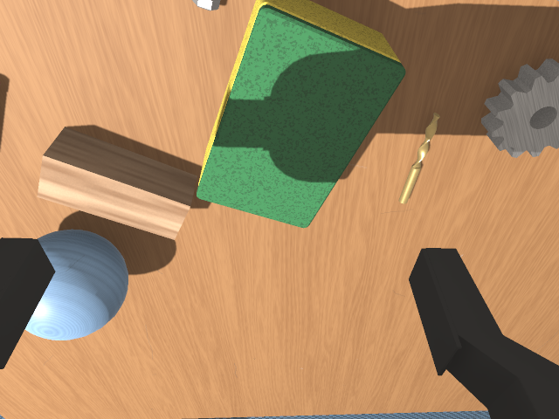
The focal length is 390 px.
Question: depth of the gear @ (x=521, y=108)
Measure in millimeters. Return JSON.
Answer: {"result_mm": 182}

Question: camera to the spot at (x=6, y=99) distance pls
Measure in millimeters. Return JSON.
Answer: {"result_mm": 189}

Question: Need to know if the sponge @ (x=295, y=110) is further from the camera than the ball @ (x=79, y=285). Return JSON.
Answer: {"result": false}

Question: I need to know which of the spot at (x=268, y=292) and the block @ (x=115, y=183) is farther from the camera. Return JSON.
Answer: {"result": "spot at (x=268, y=292)"}

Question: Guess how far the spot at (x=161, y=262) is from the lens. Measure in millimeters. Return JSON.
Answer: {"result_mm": 272}

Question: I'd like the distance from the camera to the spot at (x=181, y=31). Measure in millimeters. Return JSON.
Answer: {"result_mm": 170}

